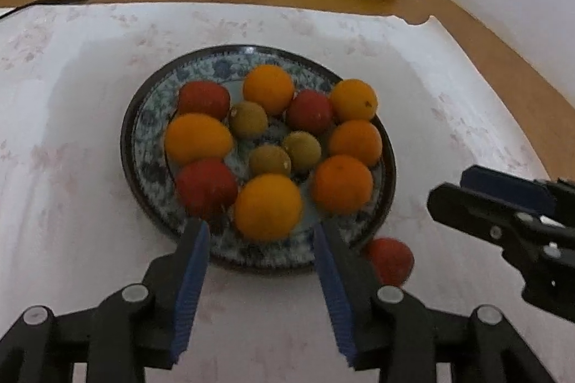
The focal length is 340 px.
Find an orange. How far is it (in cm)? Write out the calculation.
Location: (268, 86)
Edge pixels: (249, 74), (290, 101)
Apparent span = √((290 − 249)² + (101 − 74)²) = 49 px
Real span ≈ 3.3 cm
Depth = focal length × real span / apparent span = 340 × 3.3 / 49 = 22.9 cm
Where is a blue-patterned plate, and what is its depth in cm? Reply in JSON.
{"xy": [222, 64], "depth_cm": 25.3}
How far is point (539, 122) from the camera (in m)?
0.357
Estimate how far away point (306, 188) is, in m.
0.209
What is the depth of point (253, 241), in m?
0.168
